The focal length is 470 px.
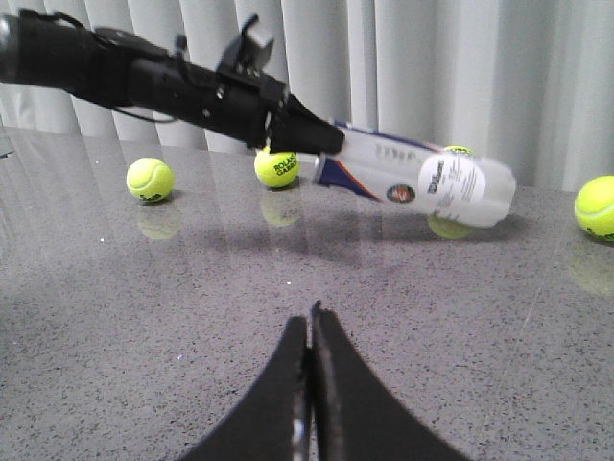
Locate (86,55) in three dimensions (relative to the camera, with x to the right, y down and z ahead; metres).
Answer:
(-0.187, -0.142, 0.411)

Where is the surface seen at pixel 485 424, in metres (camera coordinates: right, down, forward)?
(0.117, 0.132, 0.306)

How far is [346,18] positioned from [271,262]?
0.410 meters

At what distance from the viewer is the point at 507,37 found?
59.4 centimetres

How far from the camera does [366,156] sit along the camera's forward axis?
0.478 metres

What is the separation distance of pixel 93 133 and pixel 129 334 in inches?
35.64

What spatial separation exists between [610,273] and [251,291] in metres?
0.342

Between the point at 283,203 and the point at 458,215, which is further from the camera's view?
the point at 283,203

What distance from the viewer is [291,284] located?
0.481 metres

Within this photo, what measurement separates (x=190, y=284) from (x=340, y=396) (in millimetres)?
443

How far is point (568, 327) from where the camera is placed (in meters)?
0.383

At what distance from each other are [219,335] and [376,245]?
21.2 centimetres

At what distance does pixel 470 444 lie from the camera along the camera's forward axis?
0.295 meters

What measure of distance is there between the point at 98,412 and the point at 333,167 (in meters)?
0.296

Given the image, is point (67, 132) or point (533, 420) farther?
point (67, 132)

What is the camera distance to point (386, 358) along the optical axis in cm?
37.0

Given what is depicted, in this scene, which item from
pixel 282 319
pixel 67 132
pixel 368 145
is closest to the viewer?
pixel 282 319

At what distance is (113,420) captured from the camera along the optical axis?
341 mm

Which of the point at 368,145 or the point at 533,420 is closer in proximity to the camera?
the point at 533,420

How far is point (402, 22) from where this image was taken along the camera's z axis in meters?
0.652

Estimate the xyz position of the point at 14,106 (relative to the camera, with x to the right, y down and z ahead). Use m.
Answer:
(-0.803, -0.314, 1.324)

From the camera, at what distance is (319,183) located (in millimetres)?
495

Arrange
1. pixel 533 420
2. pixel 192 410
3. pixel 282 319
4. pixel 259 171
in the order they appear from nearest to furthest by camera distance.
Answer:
1. pixel 533 420
2. pixel 192 410
3. pixel 282 319
4. pixel 259 171
